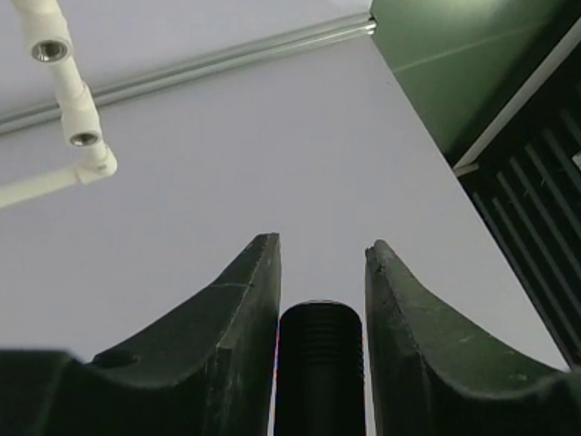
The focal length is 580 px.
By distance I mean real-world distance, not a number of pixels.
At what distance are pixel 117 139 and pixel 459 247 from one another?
0.598 metres

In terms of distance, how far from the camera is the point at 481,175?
8.934 ft

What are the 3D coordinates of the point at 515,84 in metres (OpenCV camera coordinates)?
(0.856, -0.506, 2.132)

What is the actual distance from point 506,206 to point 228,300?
272.0 cm

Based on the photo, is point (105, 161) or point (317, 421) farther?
point (105, 161)

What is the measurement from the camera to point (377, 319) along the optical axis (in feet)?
0.341

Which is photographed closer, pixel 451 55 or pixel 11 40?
pixel 11 40

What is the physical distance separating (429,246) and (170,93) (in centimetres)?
51.9

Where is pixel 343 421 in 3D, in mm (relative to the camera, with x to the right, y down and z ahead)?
(11, 43, 125)

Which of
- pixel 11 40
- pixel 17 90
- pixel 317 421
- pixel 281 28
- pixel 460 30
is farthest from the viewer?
pixel 460 30

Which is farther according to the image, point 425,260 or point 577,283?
point 577,283

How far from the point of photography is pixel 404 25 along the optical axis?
1544mm

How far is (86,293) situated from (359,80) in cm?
59.3

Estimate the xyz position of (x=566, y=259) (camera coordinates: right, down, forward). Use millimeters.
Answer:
(1151, 173, 2363)

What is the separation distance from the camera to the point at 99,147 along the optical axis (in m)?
0.700

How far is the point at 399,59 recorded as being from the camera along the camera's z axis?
5.567ft

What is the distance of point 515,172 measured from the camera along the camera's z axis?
8.123ft

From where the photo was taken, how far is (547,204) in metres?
2.360

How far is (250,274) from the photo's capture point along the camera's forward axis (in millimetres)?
114

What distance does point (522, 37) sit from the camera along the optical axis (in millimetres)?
1832

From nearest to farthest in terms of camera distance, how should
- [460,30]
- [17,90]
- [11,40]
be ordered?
[11,40] → [17,90] → [460,30]

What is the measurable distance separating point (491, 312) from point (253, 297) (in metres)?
0.881

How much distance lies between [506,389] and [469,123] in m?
2.476
